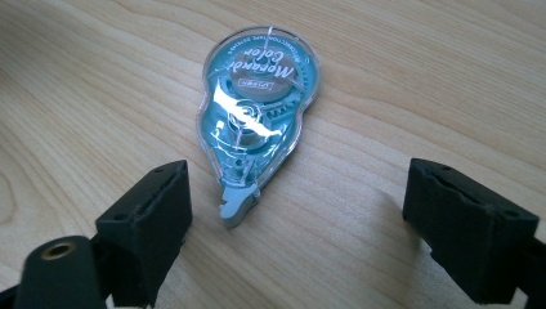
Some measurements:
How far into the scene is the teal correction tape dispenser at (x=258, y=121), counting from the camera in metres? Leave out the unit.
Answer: 0.110
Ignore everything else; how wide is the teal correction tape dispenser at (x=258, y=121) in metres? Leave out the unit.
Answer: 0.042
